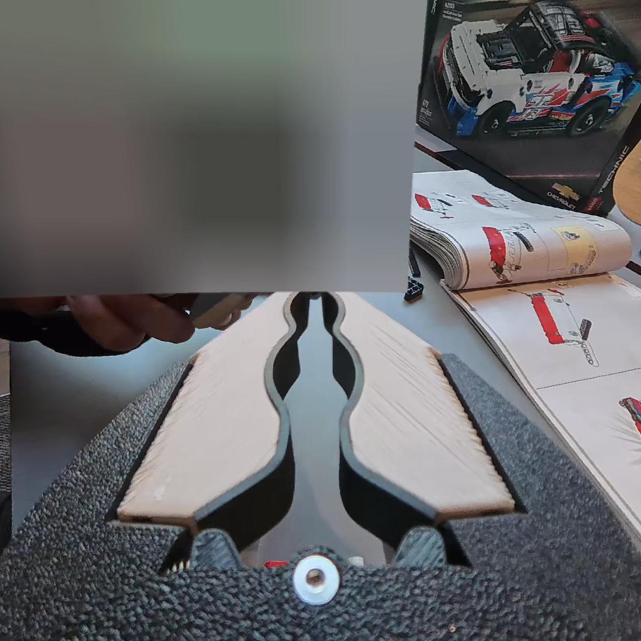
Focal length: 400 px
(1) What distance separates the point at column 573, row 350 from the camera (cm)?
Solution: 33.2 centimetres
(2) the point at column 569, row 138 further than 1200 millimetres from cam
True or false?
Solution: false
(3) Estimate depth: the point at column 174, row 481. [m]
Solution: 0.068 metres
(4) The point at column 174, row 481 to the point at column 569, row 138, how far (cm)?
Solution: 62.6 centimetres
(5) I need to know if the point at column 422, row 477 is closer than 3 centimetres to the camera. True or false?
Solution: false
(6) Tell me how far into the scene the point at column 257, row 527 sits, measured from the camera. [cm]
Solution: 7.1 centimetres
